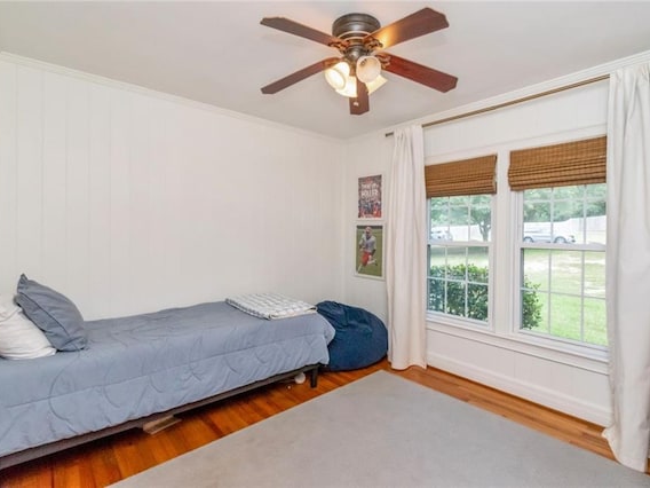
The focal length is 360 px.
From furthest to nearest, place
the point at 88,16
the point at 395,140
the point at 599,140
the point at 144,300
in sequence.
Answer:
the point at 395,140 > the point at 144,300 > the point at 599,140 > the point at 88,16

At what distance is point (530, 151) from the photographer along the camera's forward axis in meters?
2.69

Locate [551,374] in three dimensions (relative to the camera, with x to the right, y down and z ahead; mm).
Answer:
(1721, 989, 2629)

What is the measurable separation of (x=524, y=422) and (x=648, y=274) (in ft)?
4.10

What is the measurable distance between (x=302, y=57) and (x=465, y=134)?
5.40ft

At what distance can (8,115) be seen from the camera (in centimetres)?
243

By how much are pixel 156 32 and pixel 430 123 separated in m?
2.32

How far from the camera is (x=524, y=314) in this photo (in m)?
2.88

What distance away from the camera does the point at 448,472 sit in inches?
75.1

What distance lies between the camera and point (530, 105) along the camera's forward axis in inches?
106

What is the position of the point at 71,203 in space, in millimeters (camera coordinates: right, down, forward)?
(-1834, -294, 2658)

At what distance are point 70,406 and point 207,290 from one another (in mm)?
1497

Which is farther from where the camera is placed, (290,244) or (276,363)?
(290,244)

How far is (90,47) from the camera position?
2.30 meters

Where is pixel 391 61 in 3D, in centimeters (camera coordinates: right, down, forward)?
(36, -98, 189)

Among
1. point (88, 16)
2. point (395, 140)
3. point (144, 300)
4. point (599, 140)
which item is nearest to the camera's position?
point (88, 16)

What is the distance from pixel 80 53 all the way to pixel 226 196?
4.80 feet

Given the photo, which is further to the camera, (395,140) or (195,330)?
(395,140)

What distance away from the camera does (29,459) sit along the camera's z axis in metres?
1.89

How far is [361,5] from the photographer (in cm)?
175

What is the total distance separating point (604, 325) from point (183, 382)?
2.90 meters

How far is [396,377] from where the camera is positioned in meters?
3.16

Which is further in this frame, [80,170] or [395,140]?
[395,140]
